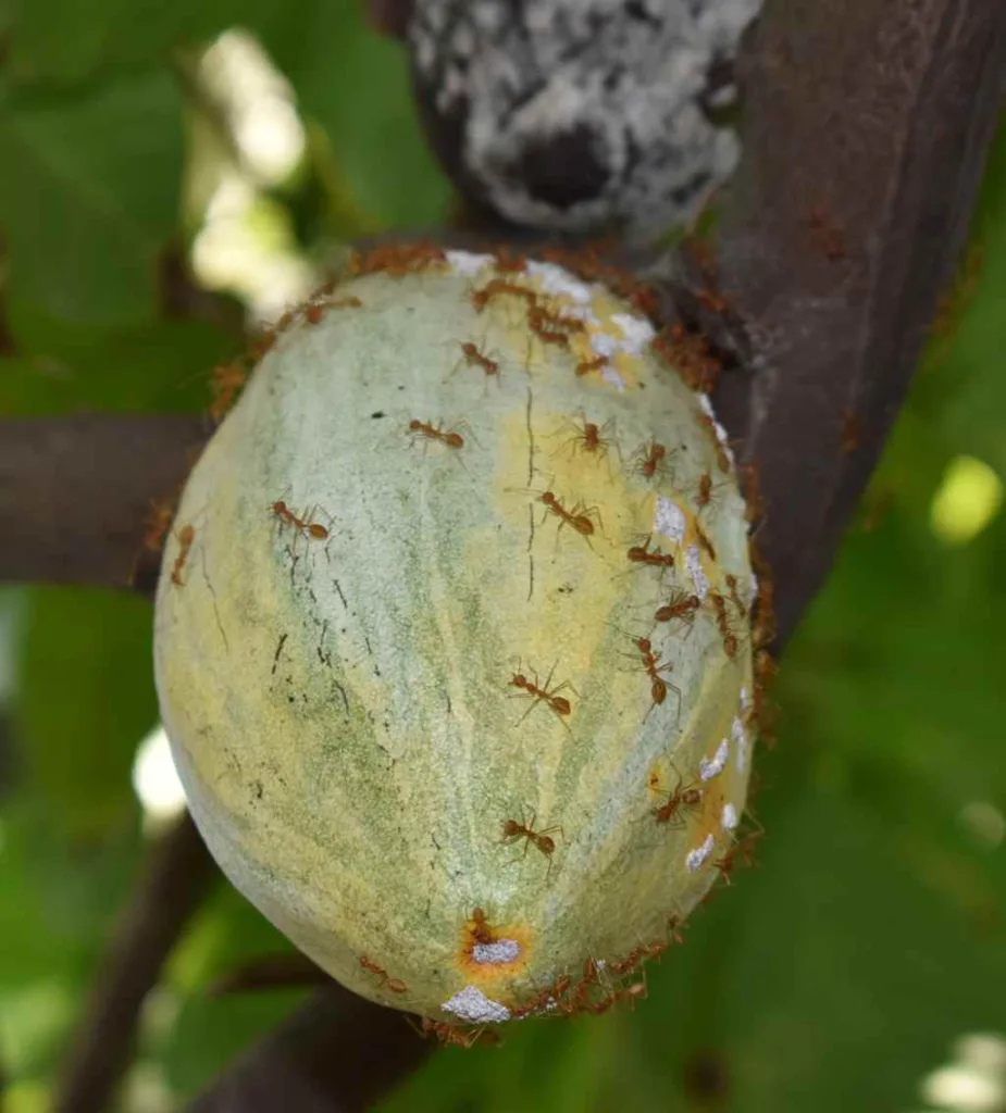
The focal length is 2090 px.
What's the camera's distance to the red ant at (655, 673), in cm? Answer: 24.9 cm
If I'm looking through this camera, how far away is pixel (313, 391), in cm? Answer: 26.6 cm
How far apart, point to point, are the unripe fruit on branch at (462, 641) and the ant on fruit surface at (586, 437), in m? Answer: 0.034 m
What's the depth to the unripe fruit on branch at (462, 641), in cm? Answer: 24.4 cm
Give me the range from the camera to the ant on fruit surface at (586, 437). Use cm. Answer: 26.1 cm
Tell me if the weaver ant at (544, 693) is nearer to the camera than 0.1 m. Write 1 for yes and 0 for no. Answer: 0
